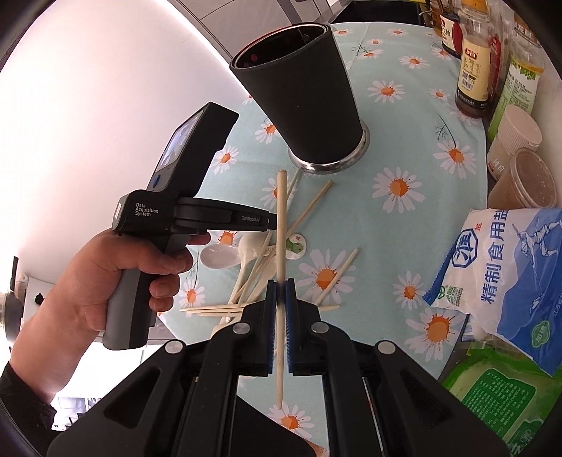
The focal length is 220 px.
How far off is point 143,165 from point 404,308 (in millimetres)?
1520

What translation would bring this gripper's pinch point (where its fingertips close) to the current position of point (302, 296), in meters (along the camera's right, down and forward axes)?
(0.026, 0.033, 0.105)

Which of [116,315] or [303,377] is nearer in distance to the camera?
[116,315]

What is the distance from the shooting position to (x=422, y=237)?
19.0 cm

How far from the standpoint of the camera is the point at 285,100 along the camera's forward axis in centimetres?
17.2

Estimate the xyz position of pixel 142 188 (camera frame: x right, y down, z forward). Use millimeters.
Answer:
(-924, -308, 1233)

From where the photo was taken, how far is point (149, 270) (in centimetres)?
13.5

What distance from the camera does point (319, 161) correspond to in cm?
26.0

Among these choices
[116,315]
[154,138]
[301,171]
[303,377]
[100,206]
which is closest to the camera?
[116,315]

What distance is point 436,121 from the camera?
0.688 feet

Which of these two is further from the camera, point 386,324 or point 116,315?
point 386,324

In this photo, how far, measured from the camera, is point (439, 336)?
0.495 ft

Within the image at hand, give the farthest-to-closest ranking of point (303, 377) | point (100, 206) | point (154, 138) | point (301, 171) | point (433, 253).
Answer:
point (154, 138) → point (100, 206) → point (301, 171) → point (303, 377) → point (433, 253)

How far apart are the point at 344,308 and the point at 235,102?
181.6cm

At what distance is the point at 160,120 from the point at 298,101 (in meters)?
1.41

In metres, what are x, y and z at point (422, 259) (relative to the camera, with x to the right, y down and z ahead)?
(0.147, 0.027, 0.184)

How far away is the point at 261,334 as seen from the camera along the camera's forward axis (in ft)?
0.25

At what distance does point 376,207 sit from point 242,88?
71.80 inches

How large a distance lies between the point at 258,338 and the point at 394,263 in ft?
0.58

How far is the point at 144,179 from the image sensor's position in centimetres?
122.7

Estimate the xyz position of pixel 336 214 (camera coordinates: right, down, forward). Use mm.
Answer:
(68, -23, 245)

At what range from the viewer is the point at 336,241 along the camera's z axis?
0.23 metres

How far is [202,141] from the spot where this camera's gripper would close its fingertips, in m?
0.12

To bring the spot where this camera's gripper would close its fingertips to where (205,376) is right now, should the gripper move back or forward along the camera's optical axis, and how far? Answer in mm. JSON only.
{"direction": "back", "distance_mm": 78}

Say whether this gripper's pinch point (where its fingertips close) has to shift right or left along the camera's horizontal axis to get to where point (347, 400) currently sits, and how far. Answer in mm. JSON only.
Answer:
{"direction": "right", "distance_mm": 17}

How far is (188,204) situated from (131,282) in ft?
0.25

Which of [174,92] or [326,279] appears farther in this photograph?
[174,92]
